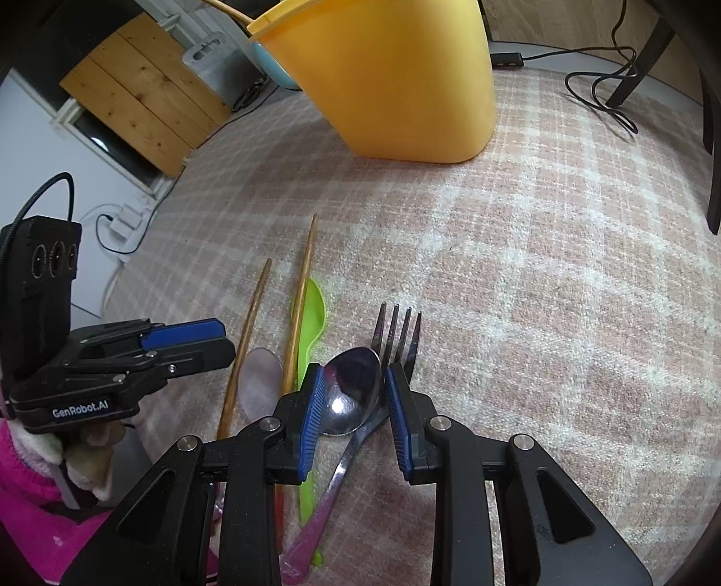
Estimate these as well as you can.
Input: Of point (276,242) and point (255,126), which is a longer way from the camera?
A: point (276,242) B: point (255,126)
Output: B
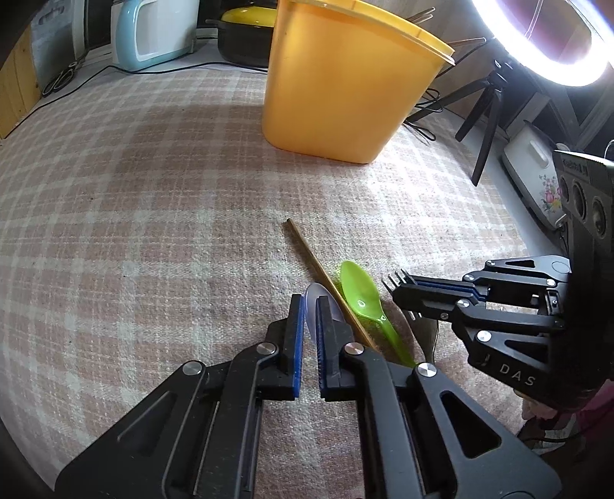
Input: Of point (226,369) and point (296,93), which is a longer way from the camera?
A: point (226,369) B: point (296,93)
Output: B
